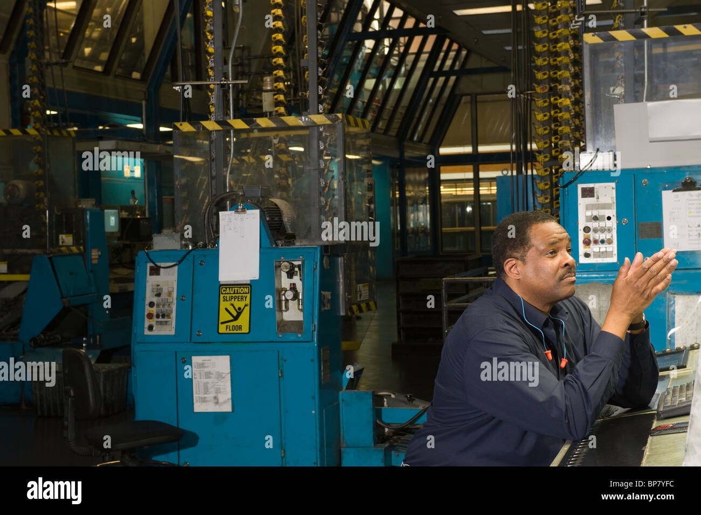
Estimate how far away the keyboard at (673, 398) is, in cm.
242.2
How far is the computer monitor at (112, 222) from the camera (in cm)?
1179.7
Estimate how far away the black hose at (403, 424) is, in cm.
479.3
